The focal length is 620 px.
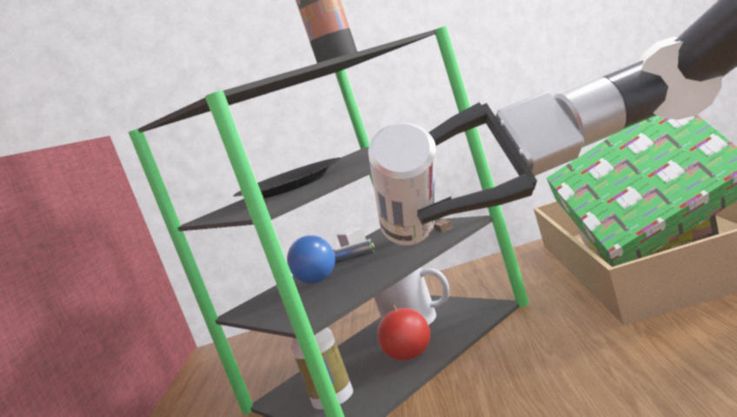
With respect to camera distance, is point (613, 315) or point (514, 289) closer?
point (613, 315)

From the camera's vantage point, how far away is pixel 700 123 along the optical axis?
831 millimetres

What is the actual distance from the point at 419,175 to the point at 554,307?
48.4 cm

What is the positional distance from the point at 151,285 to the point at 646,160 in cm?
84.9

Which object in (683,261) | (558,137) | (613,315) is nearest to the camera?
(558,137)

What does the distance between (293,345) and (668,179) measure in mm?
530

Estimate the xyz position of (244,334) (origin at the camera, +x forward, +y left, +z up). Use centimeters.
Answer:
(122.0, 24.2, -24.5)

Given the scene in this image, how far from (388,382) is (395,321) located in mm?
81

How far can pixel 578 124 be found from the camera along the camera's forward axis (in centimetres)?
54.5

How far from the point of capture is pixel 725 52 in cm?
50.8

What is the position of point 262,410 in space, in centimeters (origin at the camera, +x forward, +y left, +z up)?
(85.6, 14.5, -27.7)

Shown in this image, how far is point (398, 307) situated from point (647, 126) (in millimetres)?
436

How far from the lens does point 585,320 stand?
2.677 ft

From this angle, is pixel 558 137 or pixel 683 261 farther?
pixel 683 261

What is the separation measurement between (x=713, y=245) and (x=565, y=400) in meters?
0.274

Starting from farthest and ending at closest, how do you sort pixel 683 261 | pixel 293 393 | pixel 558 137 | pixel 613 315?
pixel 293 393, pixel 613 315, pixel 683 261, pixel 558 137

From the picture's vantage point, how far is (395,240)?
0.589 metres

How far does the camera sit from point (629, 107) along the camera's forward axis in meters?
0.550

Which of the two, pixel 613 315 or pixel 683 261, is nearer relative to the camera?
pixel 683 261

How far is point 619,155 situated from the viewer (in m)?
0.861

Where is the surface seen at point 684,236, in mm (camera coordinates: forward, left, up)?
(896, -453, -41)

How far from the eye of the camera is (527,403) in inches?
26.60

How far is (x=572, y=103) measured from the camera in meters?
0.545
